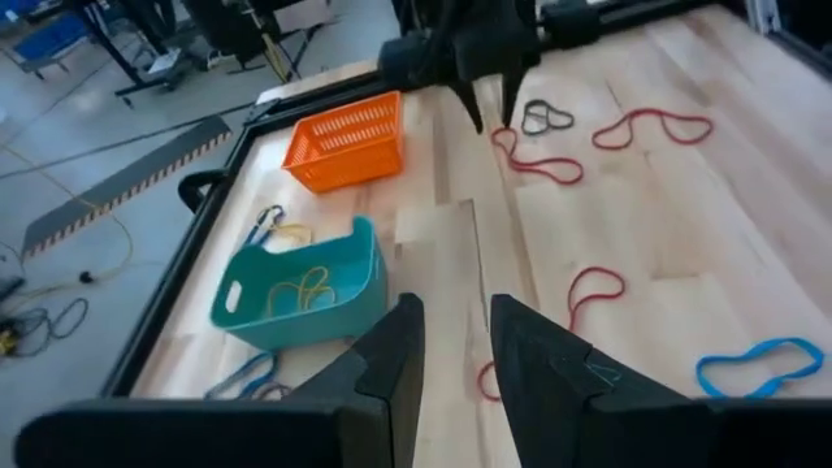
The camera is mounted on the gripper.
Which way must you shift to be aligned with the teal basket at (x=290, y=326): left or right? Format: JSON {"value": "left"}
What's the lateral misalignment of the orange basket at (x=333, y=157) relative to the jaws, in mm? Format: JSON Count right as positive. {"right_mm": -115}
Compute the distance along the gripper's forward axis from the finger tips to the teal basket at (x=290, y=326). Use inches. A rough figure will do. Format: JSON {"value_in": 8}
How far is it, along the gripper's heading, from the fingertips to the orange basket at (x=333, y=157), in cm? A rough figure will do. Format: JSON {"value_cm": 41}
